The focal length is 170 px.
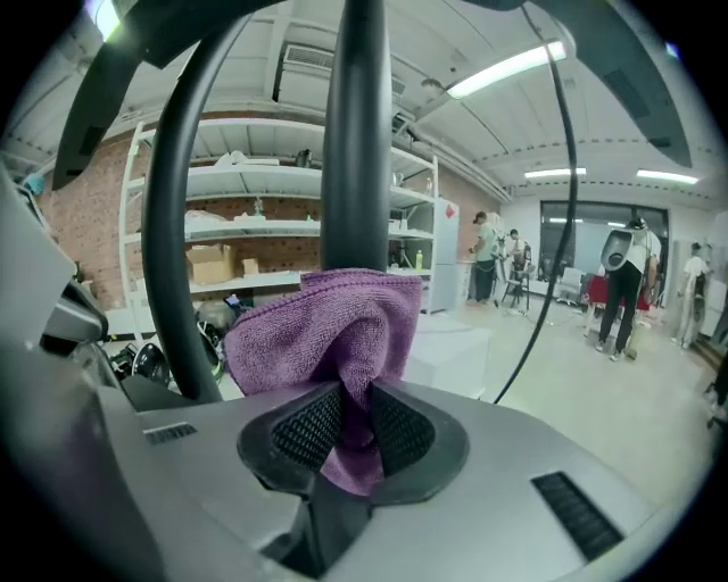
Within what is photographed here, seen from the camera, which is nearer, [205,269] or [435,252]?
[205,269]

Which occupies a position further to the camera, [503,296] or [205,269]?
[503,296]

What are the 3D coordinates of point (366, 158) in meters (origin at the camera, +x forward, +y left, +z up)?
(0.097, -0.004, 0.089)

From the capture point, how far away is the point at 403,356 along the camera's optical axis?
112 millimetres

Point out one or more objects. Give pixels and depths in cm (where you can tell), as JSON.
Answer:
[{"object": "upright column", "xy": [355, 126]}, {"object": "purple cloth", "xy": [328, 324], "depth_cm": 9.6}]

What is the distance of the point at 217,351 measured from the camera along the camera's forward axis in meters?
0.923

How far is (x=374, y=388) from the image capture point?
0.307ft

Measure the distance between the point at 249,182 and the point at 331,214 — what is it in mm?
1701

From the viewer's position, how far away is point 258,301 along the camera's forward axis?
1724 mm

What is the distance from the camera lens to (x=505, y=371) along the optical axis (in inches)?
39.14

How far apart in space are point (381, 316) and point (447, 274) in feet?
8.073

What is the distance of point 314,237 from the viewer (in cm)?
192.7

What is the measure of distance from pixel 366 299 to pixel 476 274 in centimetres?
337.2

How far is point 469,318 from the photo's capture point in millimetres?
2067

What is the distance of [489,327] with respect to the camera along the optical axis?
5.751 feet

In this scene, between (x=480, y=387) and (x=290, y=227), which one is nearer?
(x=480, y=387)

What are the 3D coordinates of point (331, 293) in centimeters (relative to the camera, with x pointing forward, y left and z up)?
(9.9, 1.7, -0.1)

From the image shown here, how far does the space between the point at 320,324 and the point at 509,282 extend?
147.93 inches
